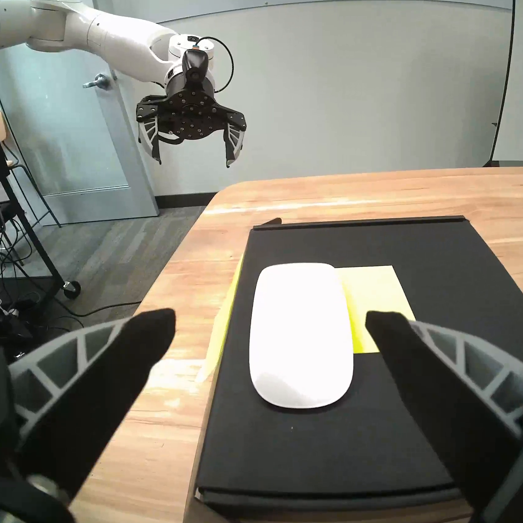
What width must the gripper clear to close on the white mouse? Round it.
6 cm.
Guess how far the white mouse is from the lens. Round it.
17 cm.
